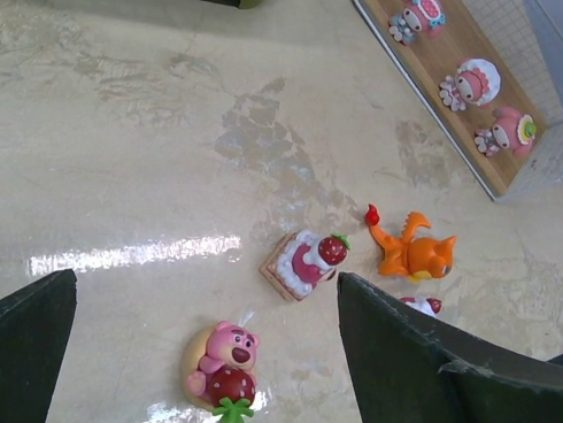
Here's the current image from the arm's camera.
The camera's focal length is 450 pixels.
Input: How far do the arm's fingertips sit from the cake toy at (305, 258) (mm)? Leave out the unit.
Output: 201
Input: What's the forward offset of the orange creature from the fingertips along the tool axis (mm)? Leave out the unit.
Output: 152
Input: Tell me the sideways distance I'd have to cover to line up with the orange creature. Give it in mm. Leave out the unit. Positive means right.
Output: 176
